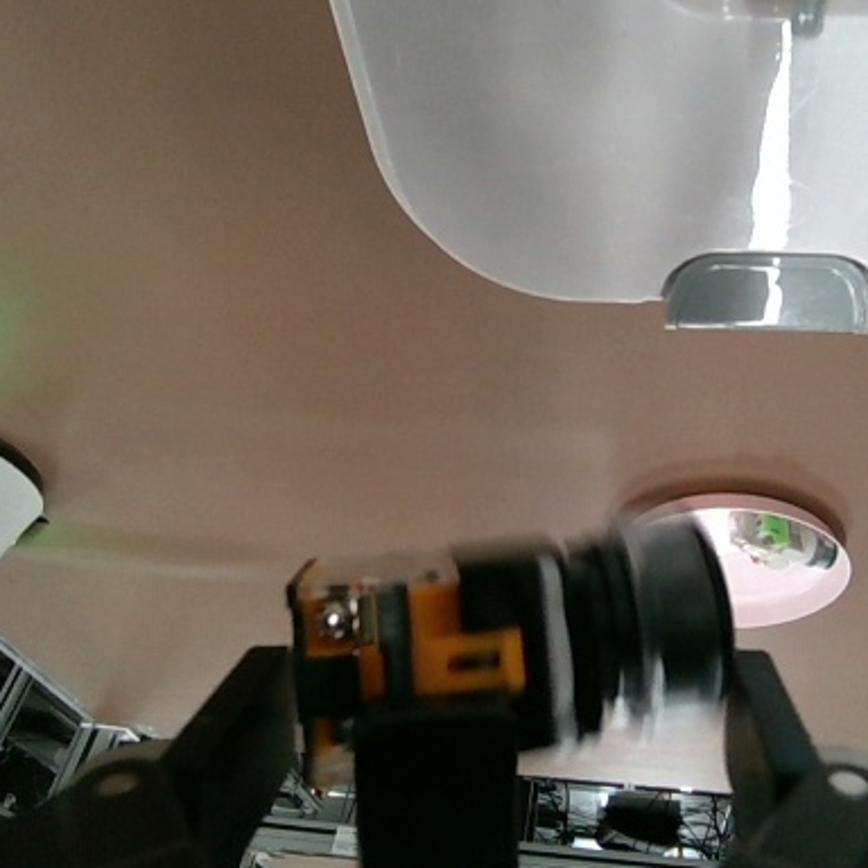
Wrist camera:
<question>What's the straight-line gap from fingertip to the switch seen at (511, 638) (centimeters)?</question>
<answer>2.9cm</answer>
